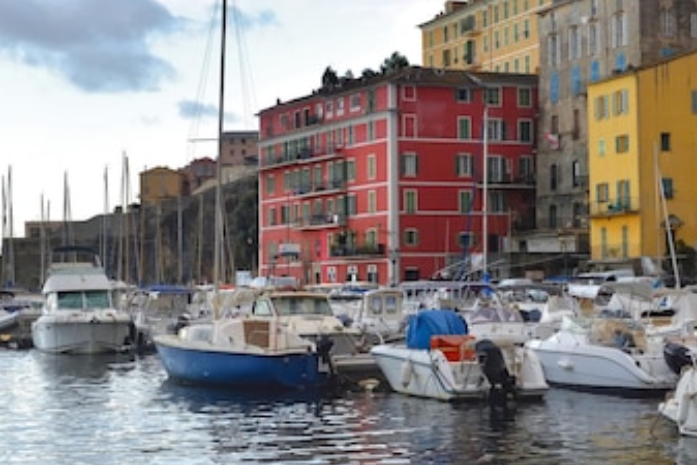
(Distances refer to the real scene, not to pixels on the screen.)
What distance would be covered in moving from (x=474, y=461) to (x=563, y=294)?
43381 mm

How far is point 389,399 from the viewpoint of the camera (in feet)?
118

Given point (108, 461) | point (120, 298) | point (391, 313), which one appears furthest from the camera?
point (120, 298)

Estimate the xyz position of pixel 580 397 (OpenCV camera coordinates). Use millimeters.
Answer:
(5883, 4200, 36221)

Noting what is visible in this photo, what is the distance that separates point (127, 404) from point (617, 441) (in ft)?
47.4

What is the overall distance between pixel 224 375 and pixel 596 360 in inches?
395

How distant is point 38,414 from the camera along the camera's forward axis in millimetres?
34224

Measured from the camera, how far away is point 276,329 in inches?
1543

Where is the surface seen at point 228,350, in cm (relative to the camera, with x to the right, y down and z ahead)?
(-323, 317, 3847)

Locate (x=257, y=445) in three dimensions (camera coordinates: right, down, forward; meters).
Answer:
(-1.72, 4.02, 26.99)

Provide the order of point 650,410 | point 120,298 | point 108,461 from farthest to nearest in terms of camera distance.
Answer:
point 120,298 > point 650,410 > point 108,461

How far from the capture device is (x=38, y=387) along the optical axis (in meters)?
43.3

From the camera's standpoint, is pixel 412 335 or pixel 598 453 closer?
pixel 598 453

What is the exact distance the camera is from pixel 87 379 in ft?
153

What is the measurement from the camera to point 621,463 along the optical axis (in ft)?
77.6

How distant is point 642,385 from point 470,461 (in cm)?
1307

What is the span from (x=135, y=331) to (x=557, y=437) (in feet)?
117

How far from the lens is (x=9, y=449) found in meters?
27.0

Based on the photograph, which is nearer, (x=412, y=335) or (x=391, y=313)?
(x=412, y=335)

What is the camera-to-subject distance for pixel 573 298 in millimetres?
53222

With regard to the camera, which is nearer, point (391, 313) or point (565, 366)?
point (565, 366)

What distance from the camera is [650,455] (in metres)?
24.6

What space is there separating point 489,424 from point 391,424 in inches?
80.8
